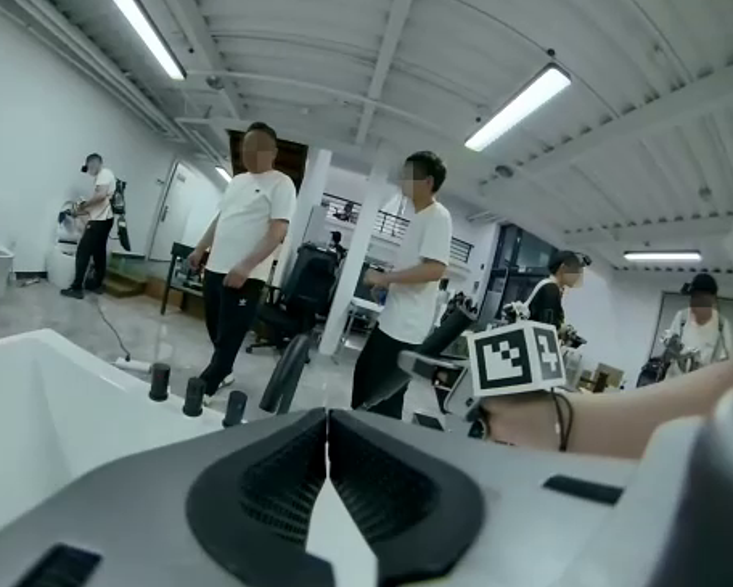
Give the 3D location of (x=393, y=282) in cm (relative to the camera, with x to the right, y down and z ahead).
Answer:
(12.8, -5.4, 117.3)

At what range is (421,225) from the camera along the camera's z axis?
3.878 ft

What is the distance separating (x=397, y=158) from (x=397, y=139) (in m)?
0.269

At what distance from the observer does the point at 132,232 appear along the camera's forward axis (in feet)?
9.621

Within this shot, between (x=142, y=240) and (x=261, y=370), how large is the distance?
3.776 m

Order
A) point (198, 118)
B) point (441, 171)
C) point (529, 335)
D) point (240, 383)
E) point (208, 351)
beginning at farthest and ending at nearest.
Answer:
point (198, 118), point (208, 351), point (240, 383), point (441, 171), point (529, 335)

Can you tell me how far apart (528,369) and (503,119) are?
228.5 cm

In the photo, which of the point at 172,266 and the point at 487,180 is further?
the point at 487,180

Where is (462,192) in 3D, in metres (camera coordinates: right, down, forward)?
(1.443, -1.477, 3.414)

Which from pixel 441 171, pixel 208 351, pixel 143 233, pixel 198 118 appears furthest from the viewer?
pixel 143 233

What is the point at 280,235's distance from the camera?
124.8 centimetres

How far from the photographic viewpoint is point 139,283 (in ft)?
7.979

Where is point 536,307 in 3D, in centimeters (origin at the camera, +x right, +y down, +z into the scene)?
(116.6, 9.9, 154.9)

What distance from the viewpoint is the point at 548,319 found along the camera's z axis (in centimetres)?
146.1

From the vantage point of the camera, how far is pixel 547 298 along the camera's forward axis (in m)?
1.494

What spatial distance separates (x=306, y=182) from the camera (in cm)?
318.5

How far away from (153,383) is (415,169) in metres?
1.357

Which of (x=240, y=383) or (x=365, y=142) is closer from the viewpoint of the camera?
(x=240, y=383)

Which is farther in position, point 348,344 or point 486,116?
point 348,344

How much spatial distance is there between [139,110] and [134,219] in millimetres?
1817

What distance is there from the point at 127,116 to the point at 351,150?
3318 millimetres

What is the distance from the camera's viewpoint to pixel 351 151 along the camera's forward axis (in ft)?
9.844

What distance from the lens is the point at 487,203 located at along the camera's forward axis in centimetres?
347.0
